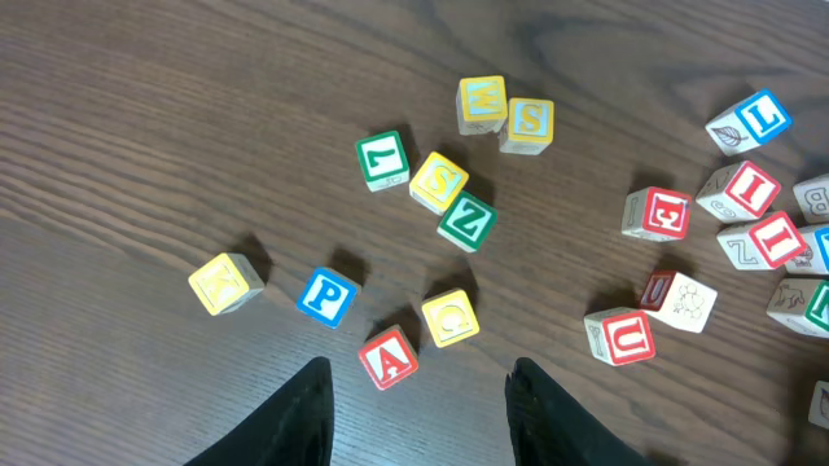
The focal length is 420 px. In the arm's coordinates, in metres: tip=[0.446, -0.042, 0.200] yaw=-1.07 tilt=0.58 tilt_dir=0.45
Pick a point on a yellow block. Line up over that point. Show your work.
Yellow block: pixel (447, 310)
Where the gripper would land: (406, 315)
Gap right in the picture ≈ 0.026 m
Gap up in the picture ≈ 0.006 m
Picture right, in the arm's axes = (cos(yaw), sin(yaw)) = (cos(-1.07), sin(-1.07)) = (0.480, -0.877)
Picture up, in the arm's axes = (-sin(yaw), cos(yaw)) = (0.877, 0.480)
Move = gap right × picture right + gap up × picture up = 0.026 × (0.480, -0.877) + 0.006 × (0.877, 0.480) = (0.018, -0.020) m
New position = tip + move = (0.446, -0.042) + (0.018, -0.020) = (0.464, -0.062) m
Length of the move = √(0.018² + (-0.020)²) = 0.027 m
Lined up before moving (within 0.02 m)? 0.027 ≥ 0.02, so no
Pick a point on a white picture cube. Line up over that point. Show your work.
White picture cube: pixel (738, 193)
Where the gripper would land: (406, 315)
Gap right in the picture ≈ 0.222 m
Gap up in the picture ≈ 0.085 m
Picture right, in the arm's axes = (cos(yaw), sin(yaw)) = (cos(-1.07), sin(-1.07)) = (0.480, -0.877)
Picture up, in the arm's axes = (-sin(yaw), cos(yaw)) = (0.877, 0.480)
Move = gap right × picture right + gap up × picture up = 0.222 × (0.480, -0.877) + 0.085 × (0.877, 0.480) = (0.181, -0.154) m
New position = tip + move = (0.446, -0.042) + (0.181, -0.154) = (0.627, -0.196) m
Length of the move = √(0.181² + (-0.154)²) = 0.238 m
Lined up before moving (within 0.02 m)? 0.238 ≥ 0.02, so no
